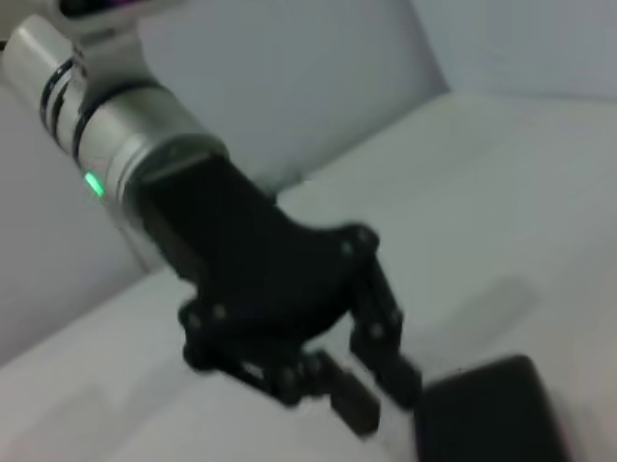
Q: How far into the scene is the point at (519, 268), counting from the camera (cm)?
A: Approx. 59.9 cm
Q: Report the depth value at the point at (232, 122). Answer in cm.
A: Approx. 92.0 cm
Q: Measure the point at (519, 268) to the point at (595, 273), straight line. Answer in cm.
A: Approx. 5.2 cm
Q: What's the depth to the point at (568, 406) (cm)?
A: Approx. 47.5 cm
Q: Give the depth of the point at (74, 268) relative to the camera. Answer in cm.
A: Approx. 90.8 cm
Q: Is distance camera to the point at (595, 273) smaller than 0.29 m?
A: No
